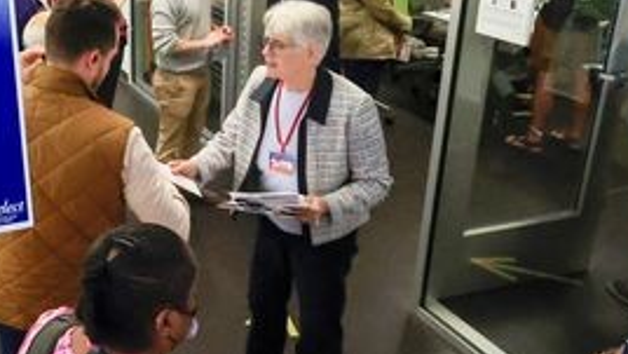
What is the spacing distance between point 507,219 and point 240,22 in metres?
1.93

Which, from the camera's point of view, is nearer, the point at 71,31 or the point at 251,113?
the point at 71,31

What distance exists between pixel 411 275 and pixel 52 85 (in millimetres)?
2476

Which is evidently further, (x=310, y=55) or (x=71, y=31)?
(x=310, y=55)

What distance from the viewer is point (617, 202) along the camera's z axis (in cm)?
346

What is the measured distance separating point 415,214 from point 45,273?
2.91 m

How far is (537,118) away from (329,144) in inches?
54.4

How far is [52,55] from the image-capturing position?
75.6 inches

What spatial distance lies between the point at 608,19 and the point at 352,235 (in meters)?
1.28

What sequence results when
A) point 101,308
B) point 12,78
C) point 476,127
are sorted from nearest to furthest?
point 12,78 → point 101,308 → point 476,127

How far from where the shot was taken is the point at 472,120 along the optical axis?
3.47m

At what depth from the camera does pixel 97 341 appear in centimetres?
127

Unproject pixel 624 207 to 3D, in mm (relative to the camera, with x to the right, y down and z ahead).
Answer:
(1147, 113, 3434)

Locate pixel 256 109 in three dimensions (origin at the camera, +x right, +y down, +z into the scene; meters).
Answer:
(-0.18, -0.21, 2.54)

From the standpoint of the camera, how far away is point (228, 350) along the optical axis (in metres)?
3.35

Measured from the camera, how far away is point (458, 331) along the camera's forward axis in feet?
11.8

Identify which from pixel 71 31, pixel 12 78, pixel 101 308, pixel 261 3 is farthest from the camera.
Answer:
pixel 261 3

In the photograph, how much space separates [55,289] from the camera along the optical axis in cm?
202

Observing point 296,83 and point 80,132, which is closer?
point 80,132

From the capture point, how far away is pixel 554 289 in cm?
381

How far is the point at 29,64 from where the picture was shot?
270 centimetres

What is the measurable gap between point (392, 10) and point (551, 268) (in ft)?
5.87

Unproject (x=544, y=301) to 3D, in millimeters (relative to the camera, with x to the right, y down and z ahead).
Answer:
(948, 526, 3772)
